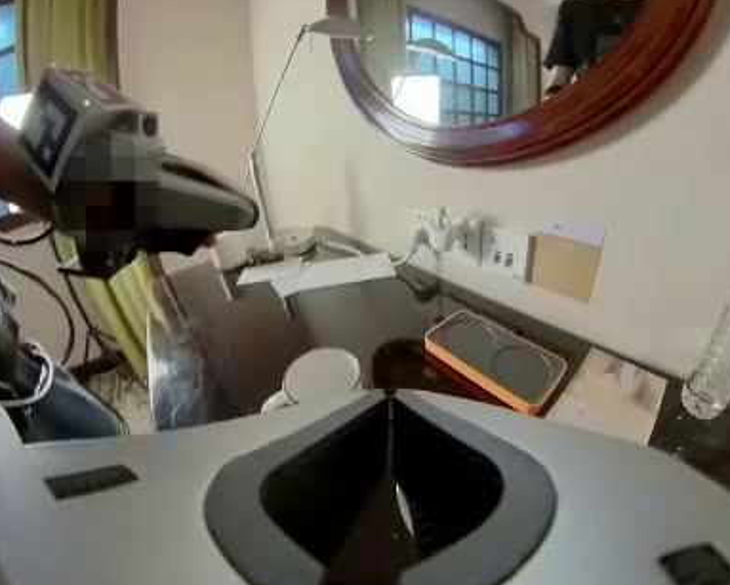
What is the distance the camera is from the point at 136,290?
1.211 metres

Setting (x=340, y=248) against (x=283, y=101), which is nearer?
(x=340, y=248)

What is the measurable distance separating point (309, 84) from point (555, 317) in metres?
0.928

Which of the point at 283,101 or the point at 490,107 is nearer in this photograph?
the point at 490,107

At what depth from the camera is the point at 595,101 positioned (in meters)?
0.226

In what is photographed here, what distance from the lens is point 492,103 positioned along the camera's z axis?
0.350m

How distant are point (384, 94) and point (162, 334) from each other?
0.666 m

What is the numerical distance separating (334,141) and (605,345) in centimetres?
81.3

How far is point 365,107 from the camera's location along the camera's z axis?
0.560 m

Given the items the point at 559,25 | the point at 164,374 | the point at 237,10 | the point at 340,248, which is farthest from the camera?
the point at 237,10

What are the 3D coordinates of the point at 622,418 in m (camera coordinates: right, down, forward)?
(0.281, 0.156, 0.245)

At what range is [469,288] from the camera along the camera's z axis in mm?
553

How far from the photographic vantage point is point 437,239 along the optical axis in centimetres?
49.2

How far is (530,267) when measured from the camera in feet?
1.393

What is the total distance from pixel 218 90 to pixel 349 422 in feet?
4.930

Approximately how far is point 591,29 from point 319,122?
2.515ft

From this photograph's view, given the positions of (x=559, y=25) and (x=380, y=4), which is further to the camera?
(x=380, y=4)

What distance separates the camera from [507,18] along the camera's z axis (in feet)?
0.869

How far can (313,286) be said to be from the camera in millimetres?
621

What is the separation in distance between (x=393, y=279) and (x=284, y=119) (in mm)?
827

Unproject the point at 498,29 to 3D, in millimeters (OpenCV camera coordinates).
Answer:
(192, -384, 286)

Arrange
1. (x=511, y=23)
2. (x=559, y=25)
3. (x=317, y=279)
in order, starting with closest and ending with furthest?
(x=559, y=25) < (x=511, y=23) < (x=317, y=279)

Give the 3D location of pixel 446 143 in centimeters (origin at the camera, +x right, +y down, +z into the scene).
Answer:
(13.9, -25.4, 43.6)
